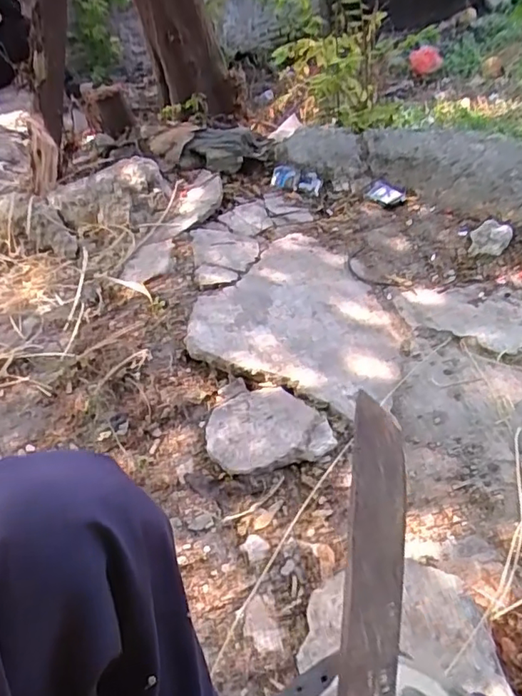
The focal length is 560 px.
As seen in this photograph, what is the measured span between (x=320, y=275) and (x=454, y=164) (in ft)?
2.031

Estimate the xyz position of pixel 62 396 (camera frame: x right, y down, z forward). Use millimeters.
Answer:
(-433, 107, 1219)

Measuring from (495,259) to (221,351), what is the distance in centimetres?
73.2

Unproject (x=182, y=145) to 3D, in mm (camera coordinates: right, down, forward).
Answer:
(-246, -633, 1741)

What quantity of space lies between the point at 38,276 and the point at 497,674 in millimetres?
1454

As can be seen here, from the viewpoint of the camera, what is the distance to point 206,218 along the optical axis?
1585 millimetres

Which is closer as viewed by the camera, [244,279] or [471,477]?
[471,477]

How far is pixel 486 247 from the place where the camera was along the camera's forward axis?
1.401m

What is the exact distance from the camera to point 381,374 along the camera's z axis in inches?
44.37

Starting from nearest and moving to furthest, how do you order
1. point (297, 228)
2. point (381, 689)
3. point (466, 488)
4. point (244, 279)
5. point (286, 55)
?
point (381, 689)
point (466, 488)
point (244, 279)
point (297, 228)
point (286, 55)

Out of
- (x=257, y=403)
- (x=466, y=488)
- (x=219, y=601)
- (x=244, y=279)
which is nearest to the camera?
(x=219, y=601)

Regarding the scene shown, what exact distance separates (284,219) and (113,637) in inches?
56.32

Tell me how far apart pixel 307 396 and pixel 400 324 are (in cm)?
33.0

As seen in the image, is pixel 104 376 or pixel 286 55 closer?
pixel 104 376

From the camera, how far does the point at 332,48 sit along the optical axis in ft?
7.571

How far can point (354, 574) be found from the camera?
0.939 feet

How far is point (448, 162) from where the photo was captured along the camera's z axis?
1658 millimetres

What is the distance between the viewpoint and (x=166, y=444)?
1059mm

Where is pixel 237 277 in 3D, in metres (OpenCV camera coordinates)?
(-0.057, -0.172, 1.364)

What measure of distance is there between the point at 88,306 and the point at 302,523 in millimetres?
836

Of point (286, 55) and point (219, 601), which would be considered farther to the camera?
point (286, 55)

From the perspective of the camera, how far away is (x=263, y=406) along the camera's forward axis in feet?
3.514

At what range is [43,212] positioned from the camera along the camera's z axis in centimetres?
173.7
